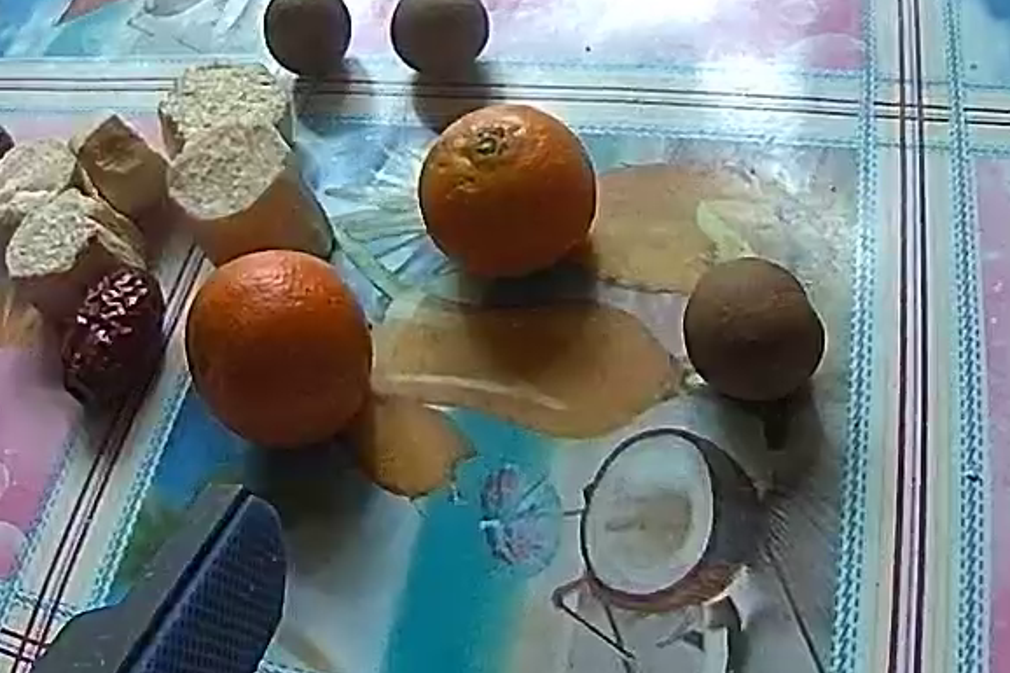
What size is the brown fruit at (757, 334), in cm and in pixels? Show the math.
Real size: about 2.5 cm
Edges: (700, 277), (804, 381)
Apparent size = sqrt((804 - 700)^2 + (381 - 277)^2) = 147 px
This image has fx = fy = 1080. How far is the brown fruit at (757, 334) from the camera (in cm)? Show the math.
Depth = focal length * real size / apparent size = 1080 * 2.5 / 147 = 18.4 cm
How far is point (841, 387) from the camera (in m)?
0.19
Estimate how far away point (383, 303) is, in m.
0.21
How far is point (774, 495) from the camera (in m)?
0.18
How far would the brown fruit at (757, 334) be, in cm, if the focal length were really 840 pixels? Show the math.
Depth = focal length * real size / apparent size = 840 * 2.5 / 147 = 14.3 cm
